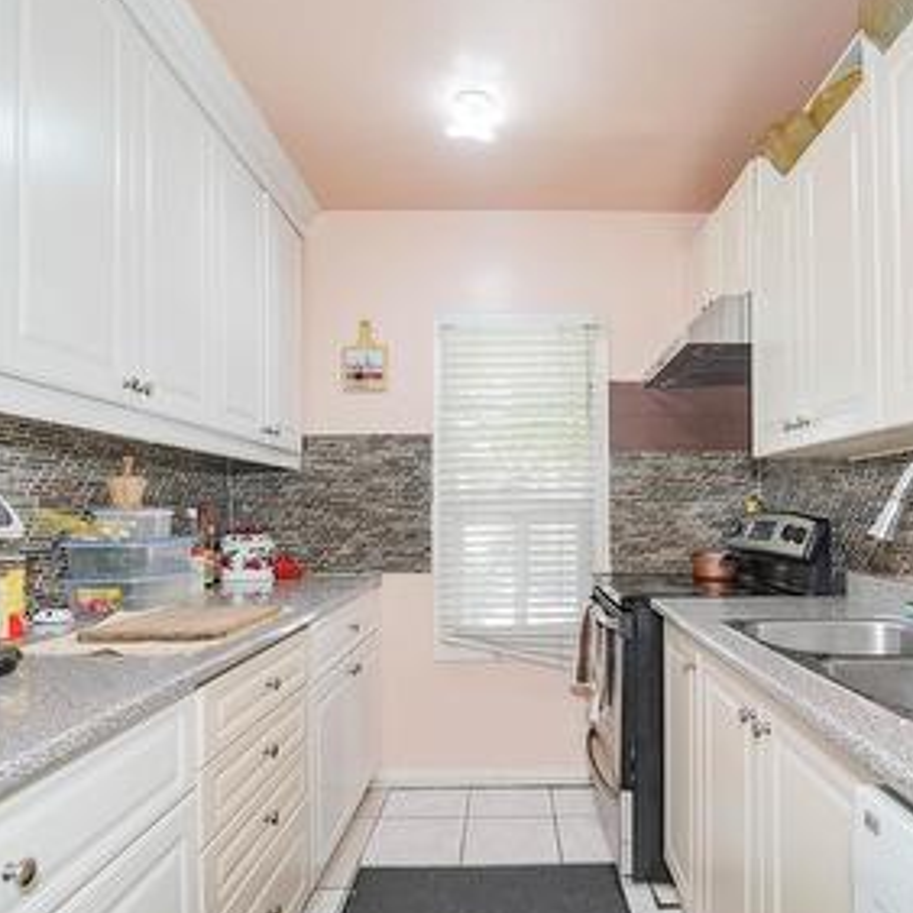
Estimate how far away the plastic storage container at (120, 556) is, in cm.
189.3
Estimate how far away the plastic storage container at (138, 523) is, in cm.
190.8
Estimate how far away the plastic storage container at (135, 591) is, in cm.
190.0
